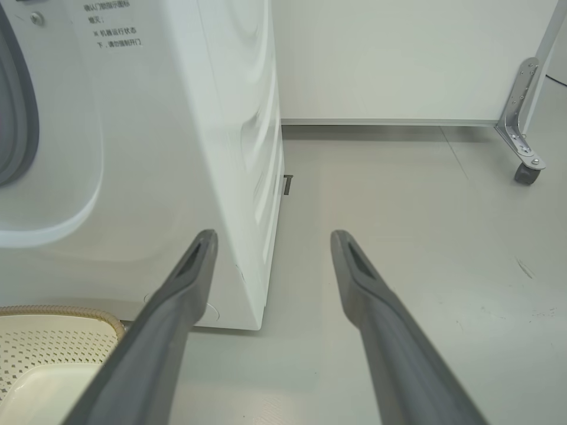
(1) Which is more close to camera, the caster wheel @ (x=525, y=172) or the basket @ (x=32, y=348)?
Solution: basket
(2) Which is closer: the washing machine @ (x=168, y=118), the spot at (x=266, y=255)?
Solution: washing machine @ (x=168, y=118)
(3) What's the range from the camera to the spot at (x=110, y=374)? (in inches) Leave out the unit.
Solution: 2.1
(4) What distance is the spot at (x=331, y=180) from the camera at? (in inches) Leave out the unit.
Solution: 27.9
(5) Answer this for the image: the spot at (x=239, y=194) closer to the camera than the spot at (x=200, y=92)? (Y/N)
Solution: N.
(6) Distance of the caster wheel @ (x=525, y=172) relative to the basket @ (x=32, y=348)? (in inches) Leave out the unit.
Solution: 38.2
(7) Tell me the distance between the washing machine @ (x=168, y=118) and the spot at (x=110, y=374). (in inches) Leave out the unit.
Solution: 6.6
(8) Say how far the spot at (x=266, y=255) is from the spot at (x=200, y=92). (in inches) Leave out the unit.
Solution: 12.6
